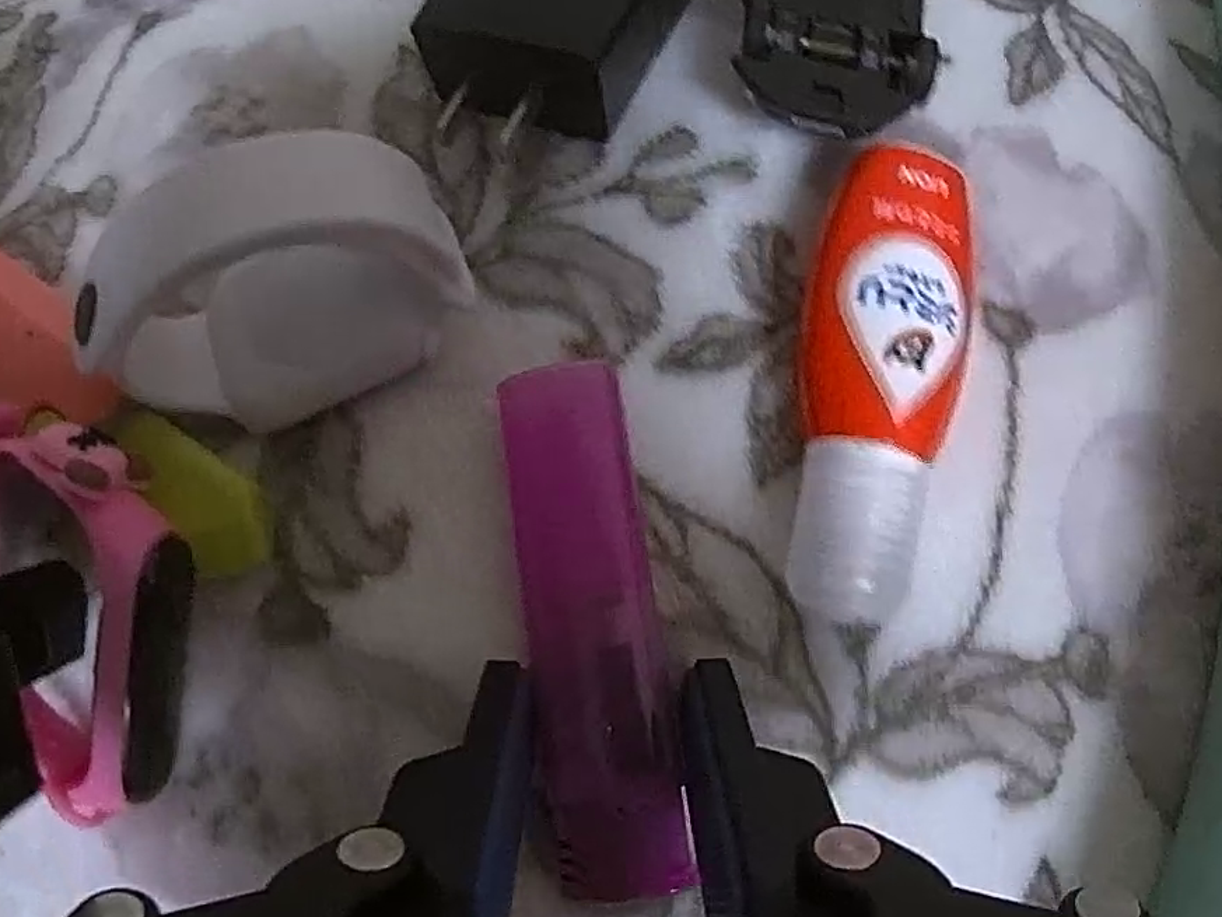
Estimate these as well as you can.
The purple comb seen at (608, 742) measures 2 cm across.
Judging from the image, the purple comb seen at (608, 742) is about 8 cm long.
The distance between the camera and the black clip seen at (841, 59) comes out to 13 cm.
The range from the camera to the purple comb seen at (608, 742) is 11 cm.
